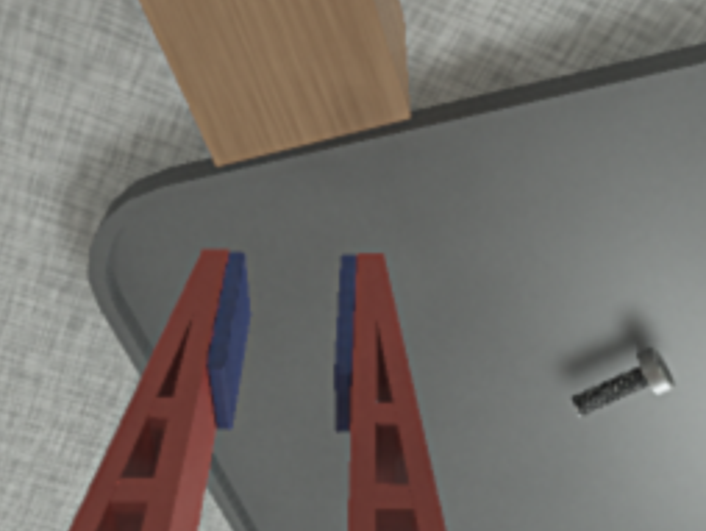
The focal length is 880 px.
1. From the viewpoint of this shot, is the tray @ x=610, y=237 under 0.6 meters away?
Yes.
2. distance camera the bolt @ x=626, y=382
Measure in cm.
30.1 centimeters or so.
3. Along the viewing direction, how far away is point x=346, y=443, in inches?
Approximately 13.3 inches.
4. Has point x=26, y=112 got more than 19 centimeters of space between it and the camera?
Yes.
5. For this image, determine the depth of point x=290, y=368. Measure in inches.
The camera is 12.3 inches from point x=290, y=368.
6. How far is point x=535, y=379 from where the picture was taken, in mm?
Roughly 314 millimeters.
